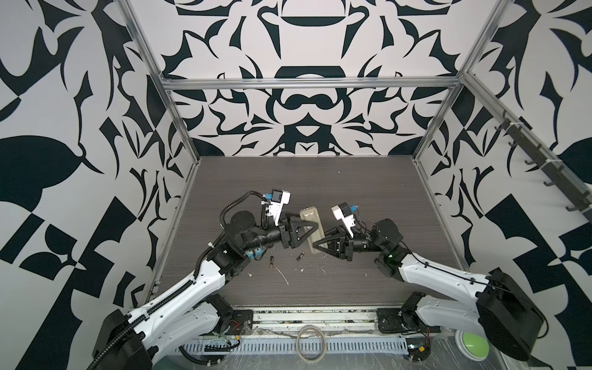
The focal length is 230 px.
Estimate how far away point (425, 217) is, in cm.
101.4
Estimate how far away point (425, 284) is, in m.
0.557
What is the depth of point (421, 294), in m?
0.671
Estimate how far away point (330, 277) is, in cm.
85.0
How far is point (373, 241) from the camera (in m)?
0.623
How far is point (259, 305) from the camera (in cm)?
79.1
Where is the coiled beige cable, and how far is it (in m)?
(311, 326), 0.768 m
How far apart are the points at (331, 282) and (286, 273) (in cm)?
16.4
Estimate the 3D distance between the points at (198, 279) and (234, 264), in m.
0.082
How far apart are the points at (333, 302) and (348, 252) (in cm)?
29.5
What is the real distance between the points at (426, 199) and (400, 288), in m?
0.447
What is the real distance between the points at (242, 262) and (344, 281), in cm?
44.3
